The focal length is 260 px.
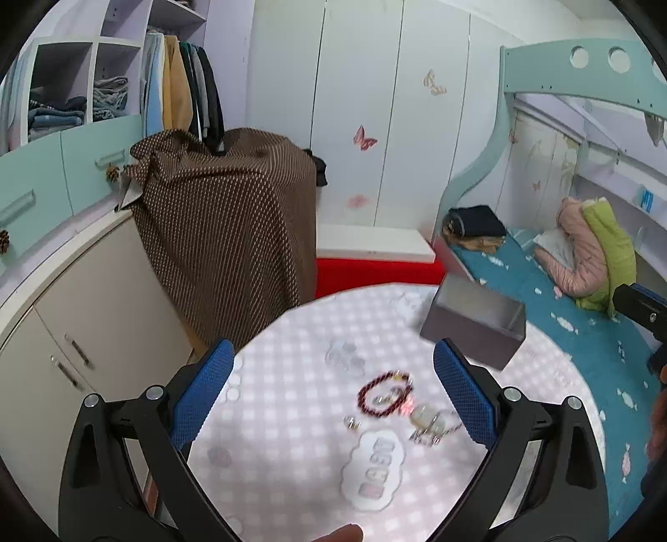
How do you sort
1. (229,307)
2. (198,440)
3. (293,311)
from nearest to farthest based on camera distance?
(198,440) < (293,311) < (229,307)

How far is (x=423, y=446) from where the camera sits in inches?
8.33

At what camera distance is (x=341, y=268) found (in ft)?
3.967

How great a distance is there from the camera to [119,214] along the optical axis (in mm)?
538

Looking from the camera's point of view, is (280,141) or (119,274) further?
(280,141)

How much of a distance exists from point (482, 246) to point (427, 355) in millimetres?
1117

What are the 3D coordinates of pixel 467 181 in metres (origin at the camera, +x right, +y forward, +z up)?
(0.781, 1.290, 0.506)

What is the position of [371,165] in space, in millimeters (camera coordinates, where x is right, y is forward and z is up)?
(200, 1286, 548)

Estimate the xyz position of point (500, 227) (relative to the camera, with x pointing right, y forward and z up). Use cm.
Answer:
(91.5, 117.6, 22.6)

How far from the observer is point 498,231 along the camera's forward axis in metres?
1.175

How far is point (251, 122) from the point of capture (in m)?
1.125

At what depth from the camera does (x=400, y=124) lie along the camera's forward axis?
1.156 meters

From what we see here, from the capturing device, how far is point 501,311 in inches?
13.56

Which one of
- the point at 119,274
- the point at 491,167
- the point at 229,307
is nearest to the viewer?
the point at 119,274

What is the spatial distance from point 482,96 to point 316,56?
93.3 centimetres

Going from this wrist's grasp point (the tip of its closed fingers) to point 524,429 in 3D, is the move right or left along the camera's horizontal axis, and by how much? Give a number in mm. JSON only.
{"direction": "right", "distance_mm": 53}

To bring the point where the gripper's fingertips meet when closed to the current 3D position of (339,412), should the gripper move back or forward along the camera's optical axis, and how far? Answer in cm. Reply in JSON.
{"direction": "forward", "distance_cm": 11.9}

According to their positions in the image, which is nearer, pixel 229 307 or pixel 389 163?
pixel 229 307

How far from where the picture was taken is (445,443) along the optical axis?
211 mm

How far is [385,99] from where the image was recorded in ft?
3.557

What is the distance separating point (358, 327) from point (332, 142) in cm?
113.0

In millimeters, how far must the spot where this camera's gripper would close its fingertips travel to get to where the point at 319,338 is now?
222

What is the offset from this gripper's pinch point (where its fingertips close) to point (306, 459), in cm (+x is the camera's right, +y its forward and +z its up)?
(-2.7, 6.8, -15.3)

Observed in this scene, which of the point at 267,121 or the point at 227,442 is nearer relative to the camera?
the point at 227,442

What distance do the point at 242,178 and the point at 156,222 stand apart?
32.4cm

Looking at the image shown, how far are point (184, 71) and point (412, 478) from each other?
4.117ft

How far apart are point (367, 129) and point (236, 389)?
1.289 metres
